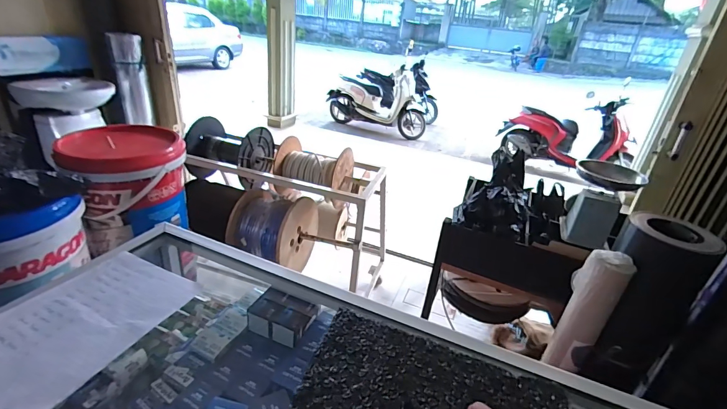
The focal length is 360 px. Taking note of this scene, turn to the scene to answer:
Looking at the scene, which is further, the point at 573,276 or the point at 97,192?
the point at 573,276

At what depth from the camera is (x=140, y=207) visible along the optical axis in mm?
1024

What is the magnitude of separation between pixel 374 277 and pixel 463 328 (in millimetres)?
615

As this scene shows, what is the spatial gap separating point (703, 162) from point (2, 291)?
9.064ft

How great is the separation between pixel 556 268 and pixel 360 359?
50.16 inches

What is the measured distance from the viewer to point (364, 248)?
2368mm

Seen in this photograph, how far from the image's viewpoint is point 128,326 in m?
0.487

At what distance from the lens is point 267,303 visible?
599 millimetres

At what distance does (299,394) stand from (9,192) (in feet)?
2.532

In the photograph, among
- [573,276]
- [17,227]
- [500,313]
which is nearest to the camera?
[17,227]

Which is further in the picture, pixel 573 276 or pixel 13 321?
pixel 573 276

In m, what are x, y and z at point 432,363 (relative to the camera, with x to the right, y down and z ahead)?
(0.092, 0.212, 0.480)

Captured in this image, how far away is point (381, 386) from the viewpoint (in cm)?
44.3

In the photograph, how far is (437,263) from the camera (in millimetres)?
1675

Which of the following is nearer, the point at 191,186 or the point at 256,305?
the point at 256,305

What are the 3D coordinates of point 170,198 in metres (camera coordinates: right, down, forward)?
(-0.596, -0.018, 1.114)

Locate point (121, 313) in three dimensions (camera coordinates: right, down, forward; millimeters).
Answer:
(-345, 155, 513)

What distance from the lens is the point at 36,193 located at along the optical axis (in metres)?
0.771

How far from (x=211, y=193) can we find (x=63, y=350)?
1.350 metres

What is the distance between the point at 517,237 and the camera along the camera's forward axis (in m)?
1.516

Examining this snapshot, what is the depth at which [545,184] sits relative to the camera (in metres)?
1.874

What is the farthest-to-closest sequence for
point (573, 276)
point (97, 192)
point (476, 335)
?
point (476, 335) > point (573, 276) > point (97, 192)

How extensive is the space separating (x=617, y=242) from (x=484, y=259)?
19.98 inches
